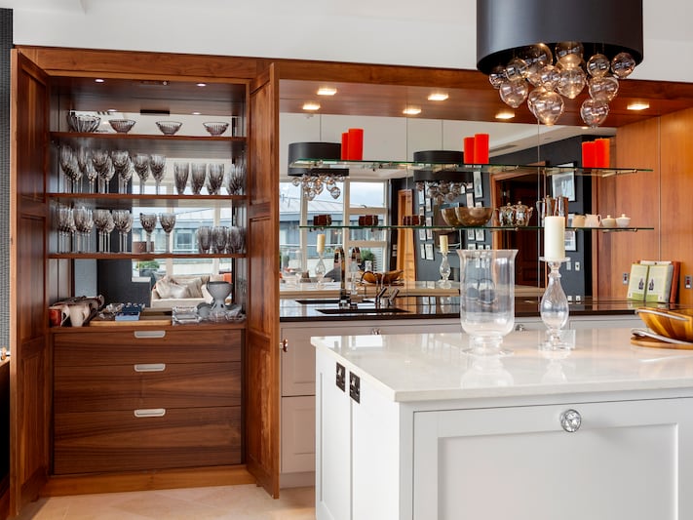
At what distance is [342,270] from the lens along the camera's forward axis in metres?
4.52

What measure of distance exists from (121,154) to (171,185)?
0.30 meters

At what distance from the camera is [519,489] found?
6.60 feet

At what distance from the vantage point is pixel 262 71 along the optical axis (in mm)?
3851

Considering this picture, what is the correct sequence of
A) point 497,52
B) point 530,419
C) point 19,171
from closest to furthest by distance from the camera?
point 530,419
point 497,52
point 19,171

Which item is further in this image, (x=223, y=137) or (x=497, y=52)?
(x=223, y=137)

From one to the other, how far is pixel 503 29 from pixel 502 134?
2579 mm

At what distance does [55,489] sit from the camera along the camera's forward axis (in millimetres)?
3738

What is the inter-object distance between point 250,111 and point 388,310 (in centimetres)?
136

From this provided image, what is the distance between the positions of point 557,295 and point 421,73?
206 cm

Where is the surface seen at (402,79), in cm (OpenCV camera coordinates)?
(31, -101, 411)

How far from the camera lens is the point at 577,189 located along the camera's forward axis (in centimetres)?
491

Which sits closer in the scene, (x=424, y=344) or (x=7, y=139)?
(x=424, y=344)

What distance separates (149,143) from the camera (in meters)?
4.05

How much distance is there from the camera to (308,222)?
4340 mm

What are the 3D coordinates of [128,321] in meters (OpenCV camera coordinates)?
(-1.15, 0.32, 3.92)

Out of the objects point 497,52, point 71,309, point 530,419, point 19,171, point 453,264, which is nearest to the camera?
point 530,419

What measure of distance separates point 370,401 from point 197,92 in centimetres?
247

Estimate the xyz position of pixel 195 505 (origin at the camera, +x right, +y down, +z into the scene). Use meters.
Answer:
(-0.73, 1.19, 3.59)

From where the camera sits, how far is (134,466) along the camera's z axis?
3.83 m

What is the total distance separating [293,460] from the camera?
149 inches

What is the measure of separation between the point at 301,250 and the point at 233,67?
1.13m

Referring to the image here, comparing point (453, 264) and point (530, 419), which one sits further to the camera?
point (453, 264)
